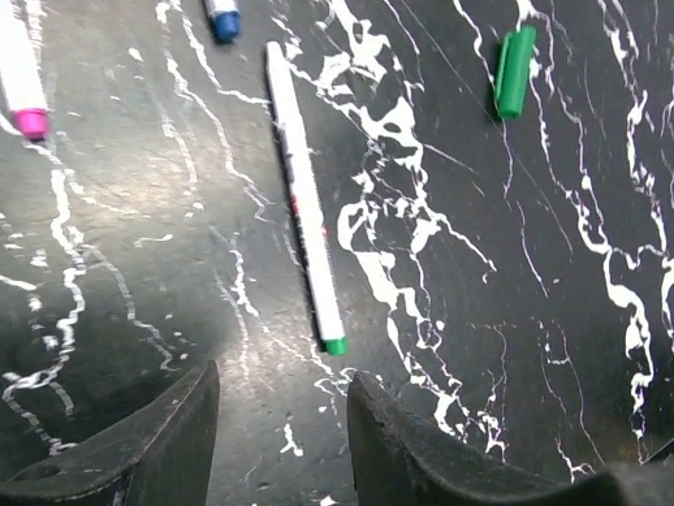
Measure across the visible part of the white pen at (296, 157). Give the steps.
Real size ≈ 12.9 cm
Endpoints: (273, 42), (336, 354)
Size in pixels = sqrt((336 - 273)^2 + (354 - 42)^2) = 318 px
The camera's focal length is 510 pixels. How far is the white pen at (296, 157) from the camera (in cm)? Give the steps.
Depth = focal length * real size / size in pixels = 510 * 12.9 / 318 = 20.7 cm
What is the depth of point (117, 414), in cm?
19.3
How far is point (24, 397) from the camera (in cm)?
18.0
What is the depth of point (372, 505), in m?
0.105
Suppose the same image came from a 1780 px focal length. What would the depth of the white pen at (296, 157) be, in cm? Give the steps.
Depth = focal length * real size / size in pixels = 1780 * 12.9 / 318 = 72.2 cm
